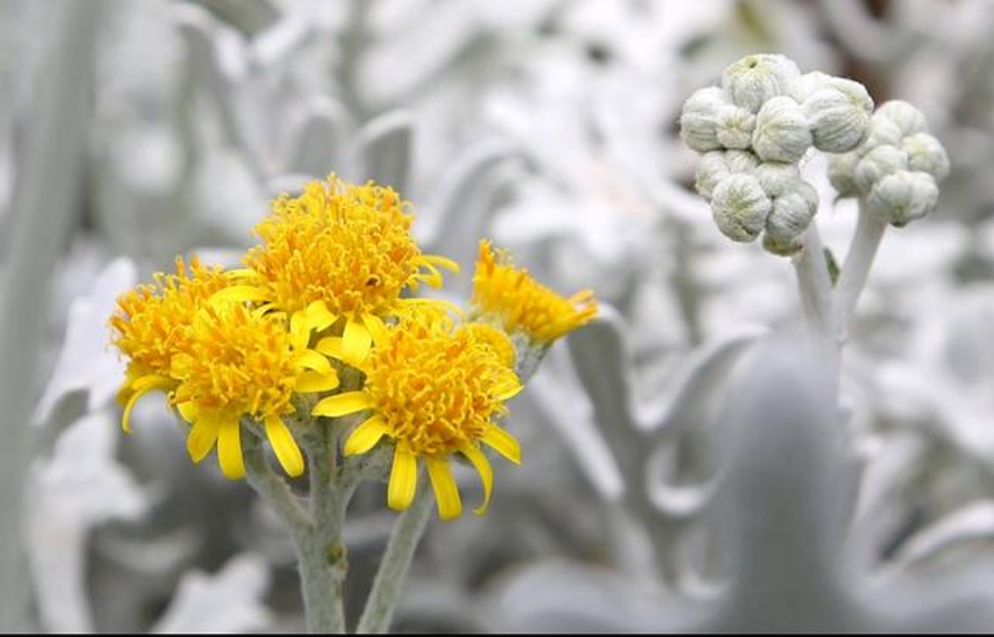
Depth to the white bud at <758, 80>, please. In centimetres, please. 15.6 centimetres
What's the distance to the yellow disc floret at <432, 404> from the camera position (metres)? 0.152 metres
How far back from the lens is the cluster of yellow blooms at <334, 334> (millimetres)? 158 millimetres
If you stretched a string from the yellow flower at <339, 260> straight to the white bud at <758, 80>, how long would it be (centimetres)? 2.9 centimetres
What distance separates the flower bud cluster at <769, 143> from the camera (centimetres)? 15.5 centimetres
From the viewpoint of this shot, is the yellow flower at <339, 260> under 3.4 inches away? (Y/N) N
